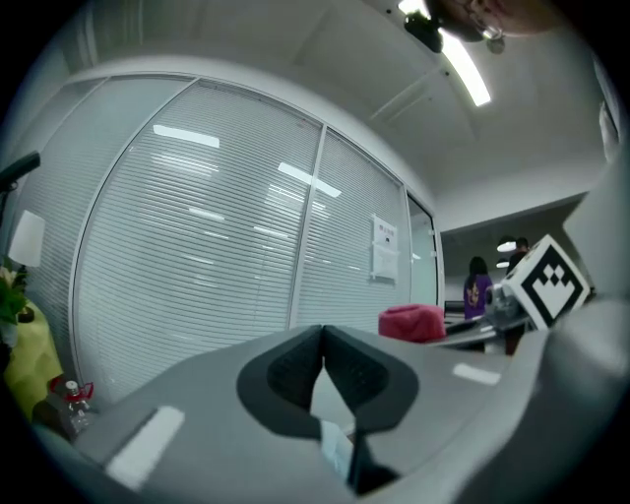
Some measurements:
Estimate how far the point at column 349, row 291 lies from the point at column 247, row 206 in the physical scene.
A: 4.864 m
B: 1.511 m
C: 2.711 m
D: 0.842 m
D
Estimate how far the point at column 243, row 189 lies from the point at column 203, row 308 in the physical scene.
A: 0.631 m
B: 1.038 m
A
Estimate how far the point at column 340, row 292 lies from the point at column 410, row 194 in the physical scene.
A: 2.826 m
B: 1.191 m
C: 1.835 m
D: 4.352 m
C
How far from the camera would you say the point at column 410, row 194 is?
A: 4.011 m
B: 1.838 m
C: 2.715 m
B
